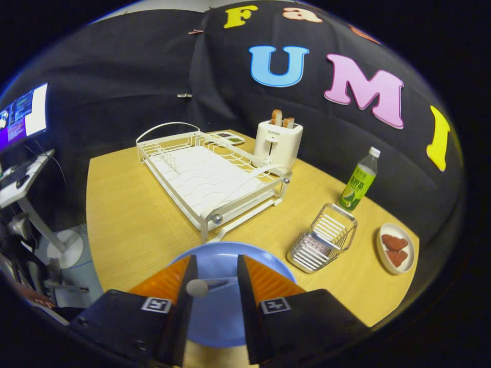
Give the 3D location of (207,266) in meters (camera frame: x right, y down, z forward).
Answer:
(-0.053, 0.141, 0.214)

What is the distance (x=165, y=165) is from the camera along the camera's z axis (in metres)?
0.455

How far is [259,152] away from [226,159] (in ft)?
0.397

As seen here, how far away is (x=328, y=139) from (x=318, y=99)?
19.3 cm

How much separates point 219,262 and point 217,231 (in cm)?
8.1

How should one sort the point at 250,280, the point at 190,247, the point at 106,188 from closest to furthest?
1. the point at 250,280
2. the point at 190,247
3. the point at 106,188

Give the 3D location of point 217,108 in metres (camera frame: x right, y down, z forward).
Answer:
(-0.149, -0.507, 0.869)

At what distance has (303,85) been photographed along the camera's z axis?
545 mm

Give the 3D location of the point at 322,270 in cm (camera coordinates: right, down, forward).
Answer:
(14.6, 17.2, 24.0)

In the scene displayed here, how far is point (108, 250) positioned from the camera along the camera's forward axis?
0.634ft

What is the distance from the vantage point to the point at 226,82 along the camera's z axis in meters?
0.754

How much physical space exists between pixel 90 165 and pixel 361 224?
3.068 ft

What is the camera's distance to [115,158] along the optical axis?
0.498 meters

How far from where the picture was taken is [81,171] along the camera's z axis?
0.601 m

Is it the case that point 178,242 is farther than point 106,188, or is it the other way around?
point 106,188

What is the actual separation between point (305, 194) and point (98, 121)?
102.0cm

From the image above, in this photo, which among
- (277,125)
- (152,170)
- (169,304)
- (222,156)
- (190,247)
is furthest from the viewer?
(222,156)

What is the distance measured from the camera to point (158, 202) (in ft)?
1.099

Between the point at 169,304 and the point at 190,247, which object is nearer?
the point at 169,304

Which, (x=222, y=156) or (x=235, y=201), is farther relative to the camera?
(x=222, y=156)

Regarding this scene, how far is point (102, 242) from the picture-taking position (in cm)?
20.2

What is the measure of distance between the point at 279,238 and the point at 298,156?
0.520 m

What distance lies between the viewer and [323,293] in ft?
0.215
